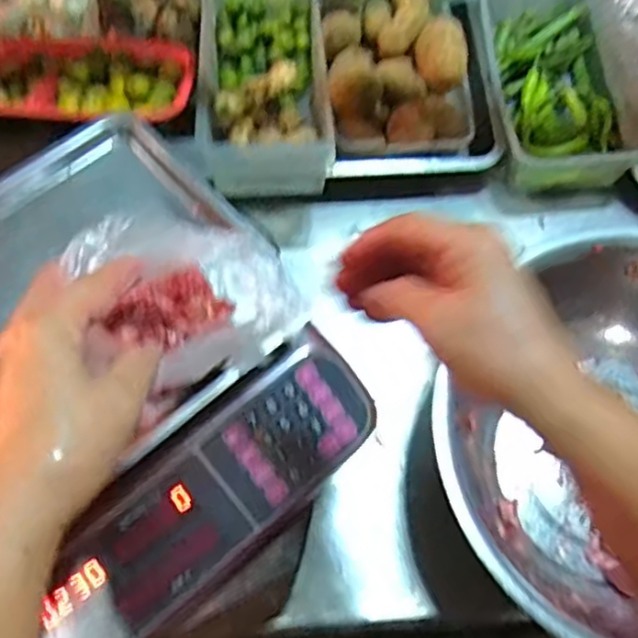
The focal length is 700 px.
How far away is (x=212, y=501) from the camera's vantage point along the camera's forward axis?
0.499 metres

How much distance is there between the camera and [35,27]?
77.1 centimetres

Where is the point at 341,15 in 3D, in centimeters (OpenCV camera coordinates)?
(2.5, -34.9, 81.3)

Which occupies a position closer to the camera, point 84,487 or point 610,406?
point 84,487

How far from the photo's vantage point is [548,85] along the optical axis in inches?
32.38

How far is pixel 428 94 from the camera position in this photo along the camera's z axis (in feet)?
2.462

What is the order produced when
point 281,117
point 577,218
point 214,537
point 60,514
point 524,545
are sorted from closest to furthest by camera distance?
point 60,514
point 214,537
point 524,545
point 281,117
point 577,218

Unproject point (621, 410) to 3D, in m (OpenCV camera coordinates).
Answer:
(0.135, 0.041, 0.311)

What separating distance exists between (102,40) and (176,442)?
48.9 cm

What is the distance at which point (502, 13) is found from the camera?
2.805 ft

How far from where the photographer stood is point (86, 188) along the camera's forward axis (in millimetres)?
552

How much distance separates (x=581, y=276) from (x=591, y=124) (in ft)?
0.704

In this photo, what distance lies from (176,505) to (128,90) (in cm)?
37.7

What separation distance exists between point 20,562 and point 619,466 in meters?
0.249

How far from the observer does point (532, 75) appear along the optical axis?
2.605ft

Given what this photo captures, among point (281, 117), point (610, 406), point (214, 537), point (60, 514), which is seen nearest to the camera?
point (60, 514)

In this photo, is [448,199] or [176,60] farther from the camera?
[448,199]

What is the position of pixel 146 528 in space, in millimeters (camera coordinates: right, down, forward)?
(-121, 147, 484)

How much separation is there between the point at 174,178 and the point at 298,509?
27.3 cm

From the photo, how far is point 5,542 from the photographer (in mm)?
238

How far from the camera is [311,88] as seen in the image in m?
0.799

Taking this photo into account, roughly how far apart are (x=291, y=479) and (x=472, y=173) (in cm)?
41.0
